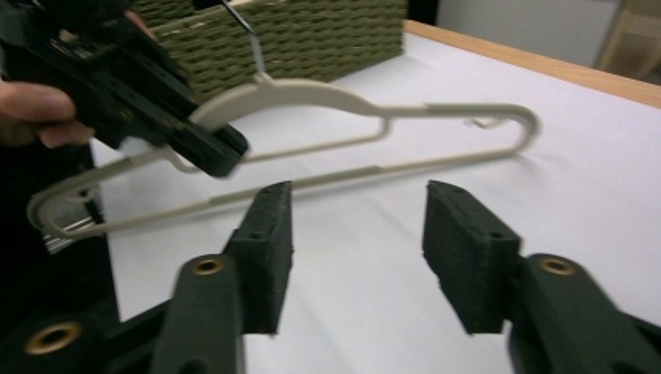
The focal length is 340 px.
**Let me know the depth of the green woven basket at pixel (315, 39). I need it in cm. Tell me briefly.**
I'd estimate 42.0 centimetres.

